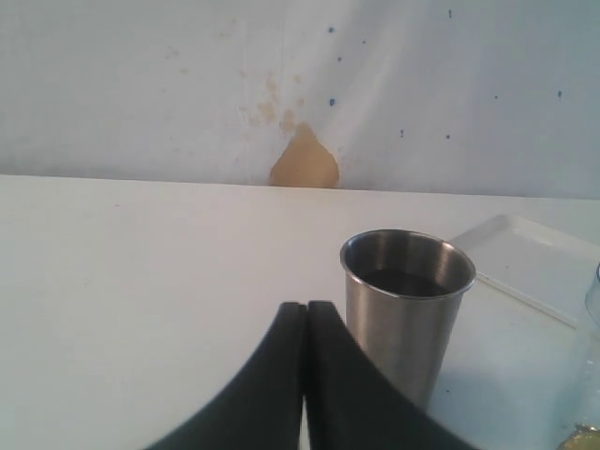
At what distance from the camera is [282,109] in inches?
26.99

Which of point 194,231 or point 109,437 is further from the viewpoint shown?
point 194,231

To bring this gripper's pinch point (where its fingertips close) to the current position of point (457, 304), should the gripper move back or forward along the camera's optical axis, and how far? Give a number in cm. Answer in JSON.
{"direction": "forward", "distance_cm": 16.9}

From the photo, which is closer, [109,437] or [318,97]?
[109,437]

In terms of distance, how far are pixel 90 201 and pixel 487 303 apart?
0.527 metres

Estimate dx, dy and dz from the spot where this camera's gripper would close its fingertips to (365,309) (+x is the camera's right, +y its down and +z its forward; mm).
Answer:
(40, 35, 172)

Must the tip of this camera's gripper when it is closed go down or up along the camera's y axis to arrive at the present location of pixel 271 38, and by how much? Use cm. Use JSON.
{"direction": "up", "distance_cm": 26.1}

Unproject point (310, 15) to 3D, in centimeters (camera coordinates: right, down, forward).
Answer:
(1.6, -25.7, 63.0)

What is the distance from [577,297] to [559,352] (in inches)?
4.25

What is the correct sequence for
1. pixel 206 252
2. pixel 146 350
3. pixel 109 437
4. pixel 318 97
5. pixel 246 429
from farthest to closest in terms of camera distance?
1. pixel 318 97
2. pixel 206 252
3. pixel 146 350
4. pixel 109 437
5. pixel 246 429

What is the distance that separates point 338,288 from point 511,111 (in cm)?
41.2

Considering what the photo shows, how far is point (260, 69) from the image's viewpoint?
66.0 centimetres

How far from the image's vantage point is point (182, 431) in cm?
6.3

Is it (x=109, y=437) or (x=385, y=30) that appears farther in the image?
(x=385, y=30)

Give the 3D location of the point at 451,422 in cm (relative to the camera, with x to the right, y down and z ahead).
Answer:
(11.0, 15.7, 33.6)

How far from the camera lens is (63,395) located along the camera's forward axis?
34.1 centimetres

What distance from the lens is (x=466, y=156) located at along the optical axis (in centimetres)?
72.2

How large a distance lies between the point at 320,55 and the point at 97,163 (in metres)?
0.379

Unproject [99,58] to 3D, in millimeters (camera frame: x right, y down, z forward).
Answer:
(-278, -204, 651)

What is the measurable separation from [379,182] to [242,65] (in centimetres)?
27.8

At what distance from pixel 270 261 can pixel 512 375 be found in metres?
0.264

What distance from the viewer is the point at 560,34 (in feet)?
2.115

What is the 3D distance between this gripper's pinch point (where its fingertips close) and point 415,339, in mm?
195

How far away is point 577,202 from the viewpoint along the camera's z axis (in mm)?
733

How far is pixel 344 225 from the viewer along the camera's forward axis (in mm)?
622

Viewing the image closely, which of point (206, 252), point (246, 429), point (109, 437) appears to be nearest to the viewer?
point (246, 429)

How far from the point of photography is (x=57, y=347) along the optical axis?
0.386m
